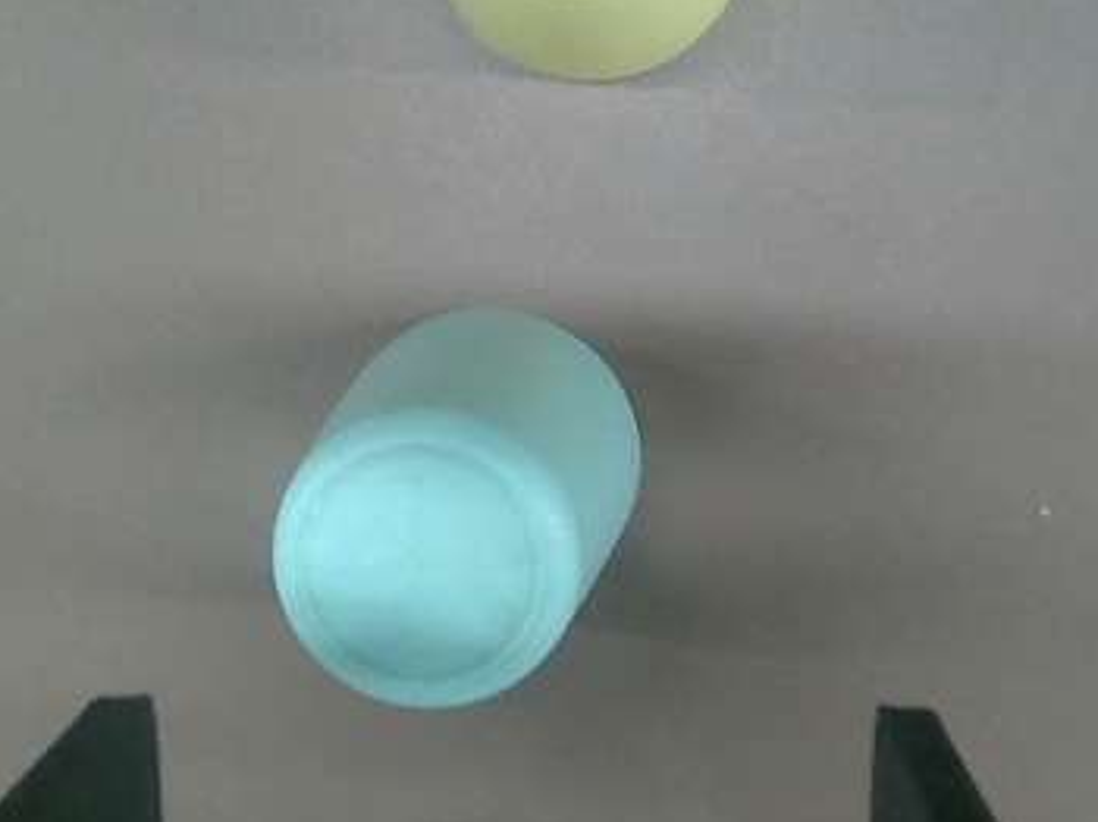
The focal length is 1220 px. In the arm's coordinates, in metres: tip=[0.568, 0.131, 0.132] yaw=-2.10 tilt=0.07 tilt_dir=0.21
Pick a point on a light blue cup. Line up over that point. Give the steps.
Light blue cup: at (456, 506)
Going straight down, the gripper lands at: (557, 607)
Error right in the picture ≈ -0.018 m
Error up in the picture ≈ 0.019 m
Picture right, in the arm's axes = (cos(yaw), sin(yaw)) = (cos(-2.10), sin(-2.10)) = (-0.505, -0.863)
Picture up, in the arm's axes = (-sin(yaw), cos(yaw)) = (0.863, -0.505)
Move = error right × picture right + error up × picture up = -0.018 × (-0.505, -0.863) + 0.019 × (0.863, -0.505) = (0.025, 0.006) m
New position = tip + move = (0.568, 0.131) + (0.025, 0.006) = (0.593, 0.137) m
Distance to move = √(0.025² + 0.006²) = 0.026 m
Lined up before the move (within 0.02 m)? 0.026 ≥ 0.02, so no
